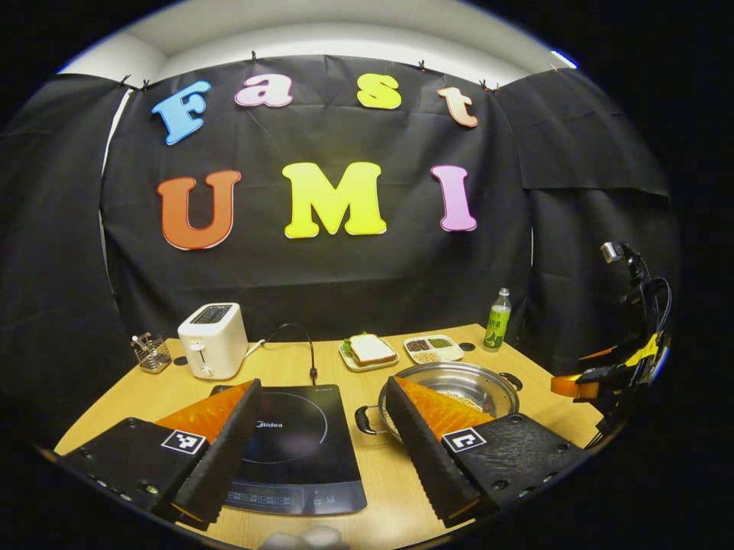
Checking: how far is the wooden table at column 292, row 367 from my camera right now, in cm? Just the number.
54.7
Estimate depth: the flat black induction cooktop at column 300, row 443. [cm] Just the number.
26.4
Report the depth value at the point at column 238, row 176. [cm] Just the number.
64.3
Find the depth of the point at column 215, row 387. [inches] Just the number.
14.3
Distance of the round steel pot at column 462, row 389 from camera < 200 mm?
No.
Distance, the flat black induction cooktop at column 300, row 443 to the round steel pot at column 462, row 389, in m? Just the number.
0.312
